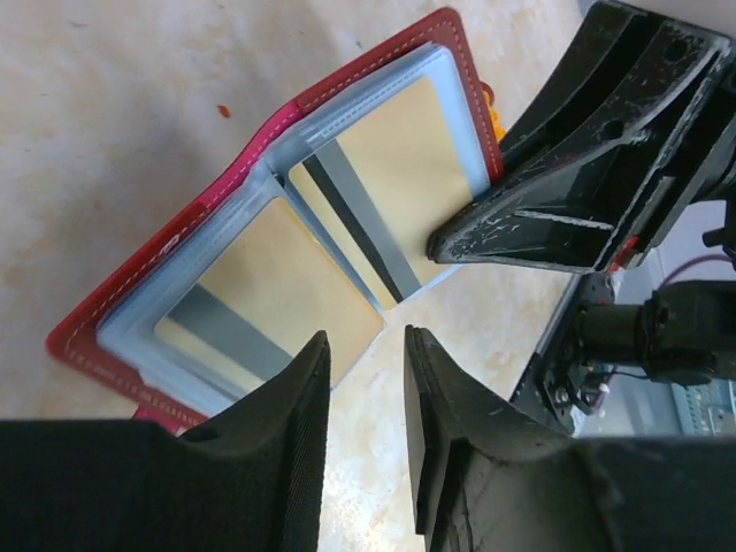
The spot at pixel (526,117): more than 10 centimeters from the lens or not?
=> yes
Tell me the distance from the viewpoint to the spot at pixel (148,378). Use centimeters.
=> 15.1 centimeters
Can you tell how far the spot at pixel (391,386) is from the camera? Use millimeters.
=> 316 millimeters
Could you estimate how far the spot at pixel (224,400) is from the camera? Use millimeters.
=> 170 millimeters
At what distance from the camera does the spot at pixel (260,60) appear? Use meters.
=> 0.249 meters
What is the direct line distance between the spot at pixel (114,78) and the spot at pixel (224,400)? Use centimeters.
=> 13.6 centimeters
